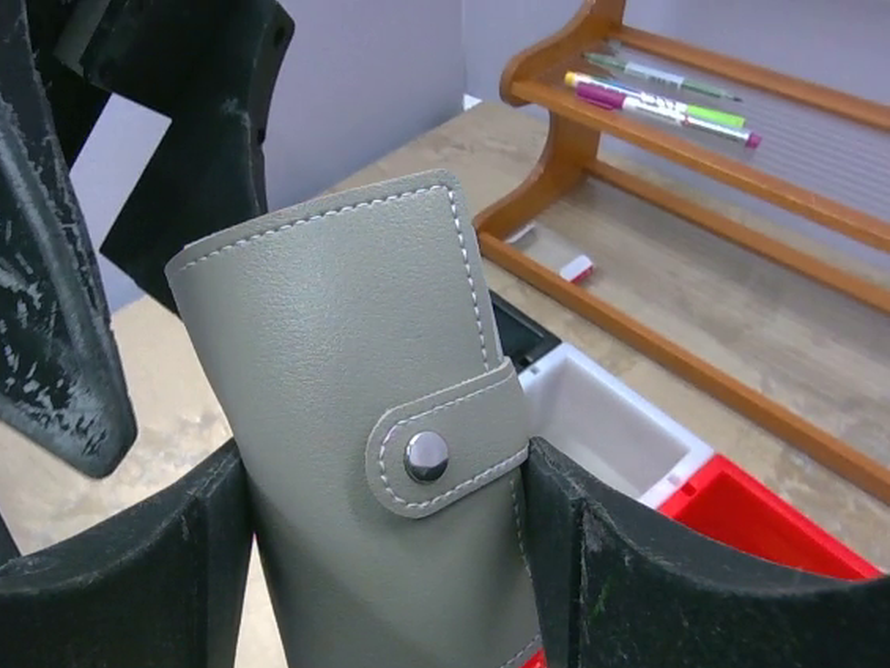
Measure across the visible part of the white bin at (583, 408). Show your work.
Real span ≈ 12.0 cm
Edge pixels: (525, 370), (681, 484)
Span in pixels = √((681 - 525)² + (484 - 370)²) = 193 px
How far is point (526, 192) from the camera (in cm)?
60.7
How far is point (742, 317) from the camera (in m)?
0.535
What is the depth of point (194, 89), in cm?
19.3
